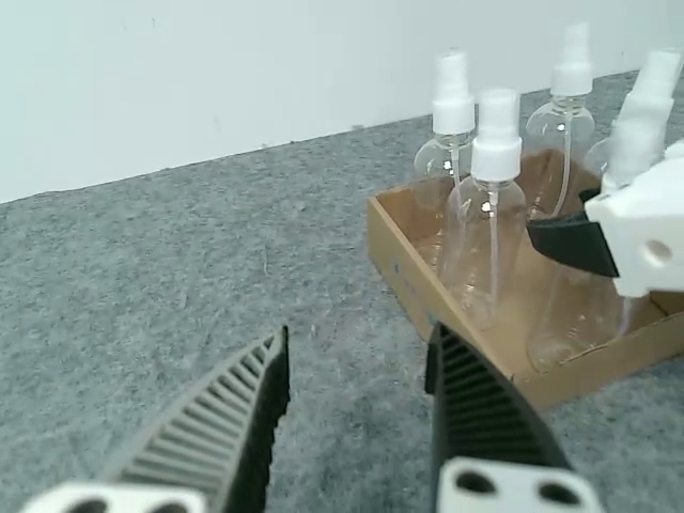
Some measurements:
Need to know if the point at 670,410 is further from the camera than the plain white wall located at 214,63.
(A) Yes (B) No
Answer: B
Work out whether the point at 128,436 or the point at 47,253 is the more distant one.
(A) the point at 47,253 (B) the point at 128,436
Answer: A
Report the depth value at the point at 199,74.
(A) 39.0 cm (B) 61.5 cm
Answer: A
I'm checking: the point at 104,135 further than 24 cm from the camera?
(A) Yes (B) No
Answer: A
